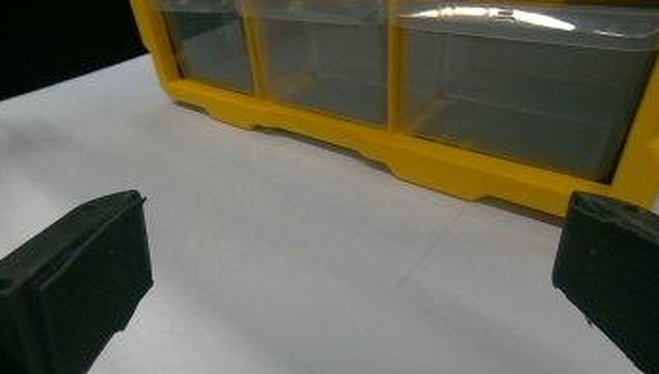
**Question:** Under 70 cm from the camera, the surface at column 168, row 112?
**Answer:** Yes.

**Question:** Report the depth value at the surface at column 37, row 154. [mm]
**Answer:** About 337 mm.

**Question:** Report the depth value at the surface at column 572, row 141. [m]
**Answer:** About 0.198 m.

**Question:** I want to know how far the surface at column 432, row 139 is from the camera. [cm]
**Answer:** About 24.7 cm.

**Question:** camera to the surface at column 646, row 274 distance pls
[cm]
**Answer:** About 6.7 cm.

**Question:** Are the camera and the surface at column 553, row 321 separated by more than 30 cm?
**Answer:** No.

